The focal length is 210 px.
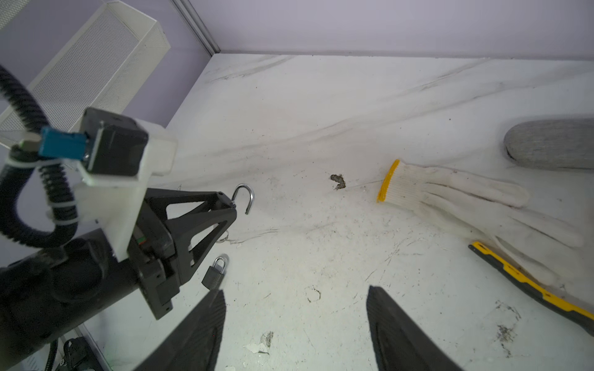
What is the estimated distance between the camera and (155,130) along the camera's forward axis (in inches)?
5.70

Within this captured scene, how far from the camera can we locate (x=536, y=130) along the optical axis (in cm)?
25.9

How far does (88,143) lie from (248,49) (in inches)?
24.60

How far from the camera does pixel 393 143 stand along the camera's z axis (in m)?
0.35

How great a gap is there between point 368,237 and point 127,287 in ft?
0.92

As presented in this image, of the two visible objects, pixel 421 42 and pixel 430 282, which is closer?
pixel 430 282

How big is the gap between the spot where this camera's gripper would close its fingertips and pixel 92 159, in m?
0.13

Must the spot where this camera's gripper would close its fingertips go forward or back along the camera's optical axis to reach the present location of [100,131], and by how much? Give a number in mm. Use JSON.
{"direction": "forward", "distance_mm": 21}

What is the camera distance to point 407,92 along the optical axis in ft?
1.23

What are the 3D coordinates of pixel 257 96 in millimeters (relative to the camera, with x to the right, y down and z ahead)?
(-87, -191, 511)

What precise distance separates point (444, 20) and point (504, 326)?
1.400ft

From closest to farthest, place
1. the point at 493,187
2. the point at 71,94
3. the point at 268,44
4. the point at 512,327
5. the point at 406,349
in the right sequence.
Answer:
the point at 406,349 → the point at 512,327 → the point at 493,187 → the point at 71,94 → the point at 268,44

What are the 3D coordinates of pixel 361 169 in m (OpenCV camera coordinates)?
(0.113, -0.016, 0.350)

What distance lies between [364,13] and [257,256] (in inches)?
18.59

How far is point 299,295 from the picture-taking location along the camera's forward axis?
12.06 inches

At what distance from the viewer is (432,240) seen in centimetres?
27.8

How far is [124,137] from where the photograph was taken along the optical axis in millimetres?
125

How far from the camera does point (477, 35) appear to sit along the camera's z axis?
351 millimetres

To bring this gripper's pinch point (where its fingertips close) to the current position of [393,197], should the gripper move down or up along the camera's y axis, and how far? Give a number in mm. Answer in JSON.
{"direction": "up", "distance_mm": 25}

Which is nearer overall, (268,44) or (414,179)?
(414,179)

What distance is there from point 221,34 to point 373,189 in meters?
0.63

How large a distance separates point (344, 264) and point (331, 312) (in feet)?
0.20

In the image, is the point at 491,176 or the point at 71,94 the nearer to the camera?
the point at 491,176

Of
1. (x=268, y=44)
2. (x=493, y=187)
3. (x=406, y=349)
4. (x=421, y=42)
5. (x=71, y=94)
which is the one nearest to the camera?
(x=406, y=349)

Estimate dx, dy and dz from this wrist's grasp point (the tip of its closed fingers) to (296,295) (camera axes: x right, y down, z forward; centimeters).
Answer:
(0.5, 11.0, 21.3)

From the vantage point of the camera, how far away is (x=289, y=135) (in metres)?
0.43

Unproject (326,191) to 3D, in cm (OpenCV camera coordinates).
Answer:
(5.6, 1.9, 35.5)
